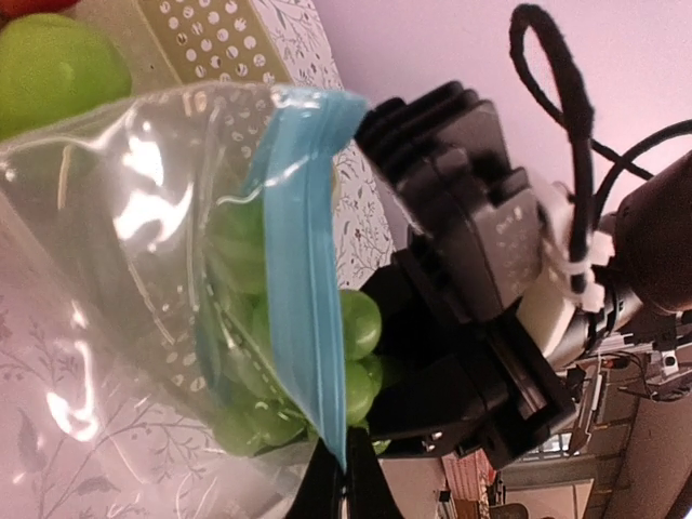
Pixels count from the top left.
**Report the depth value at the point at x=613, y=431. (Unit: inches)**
120.6

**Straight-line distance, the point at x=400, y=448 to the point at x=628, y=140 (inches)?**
27.1

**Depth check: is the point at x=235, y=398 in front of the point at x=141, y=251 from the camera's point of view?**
yes

